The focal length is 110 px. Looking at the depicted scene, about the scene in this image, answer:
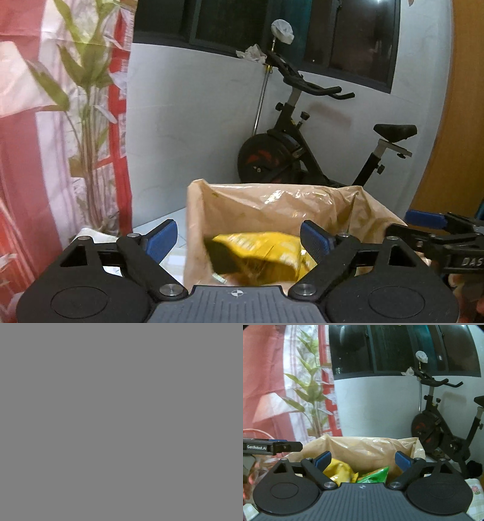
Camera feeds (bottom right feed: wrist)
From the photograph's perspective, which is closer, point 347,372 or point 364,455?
point 364,455

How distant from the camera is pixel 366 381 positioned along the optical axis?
1132mm

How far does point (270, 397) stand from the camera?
407mm

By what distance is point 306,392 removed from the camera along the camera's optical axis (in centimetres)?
59.5

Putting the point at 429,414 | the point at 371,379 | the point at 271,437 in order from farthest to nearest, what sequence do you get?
the point at 371,379
the point at 429,414
the point at 271,437

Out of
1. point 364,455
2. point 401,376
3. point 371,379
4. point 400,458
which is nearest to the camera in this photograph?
point 400,458

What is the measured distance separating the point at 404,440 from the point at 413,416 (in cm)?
130.3

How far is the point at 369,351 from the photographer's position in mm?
1205

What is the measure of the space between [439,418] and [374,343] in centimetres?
119.2

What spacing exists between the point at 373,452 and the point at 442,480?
25.3 centimetres

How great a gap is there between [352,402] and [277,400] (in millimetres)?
765

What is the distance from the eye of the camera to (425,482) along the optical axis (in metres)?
0.052

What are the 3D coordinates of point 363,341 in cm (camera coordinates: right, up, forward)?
(1.8, 107.3, 116.2)

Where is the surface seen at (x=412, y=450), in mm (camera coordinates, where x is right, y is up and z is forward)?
(120, -62, 244)

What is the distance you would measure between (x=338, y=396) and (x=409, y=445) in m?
0.934

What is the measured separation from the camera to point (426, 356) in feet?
3.727

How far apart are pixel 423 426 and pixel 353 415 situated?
79.1 centimetres

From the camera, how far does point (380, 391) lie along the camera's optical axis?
120.8 centimetres

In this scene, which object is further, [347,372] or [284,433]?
[347,372]

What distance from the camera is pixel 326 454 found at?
0.114 metres

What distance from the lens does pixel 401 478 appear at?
0.204 ft

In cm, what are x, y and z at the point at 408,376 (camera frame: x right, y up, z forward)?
(60.3, 62.9, 128.4)
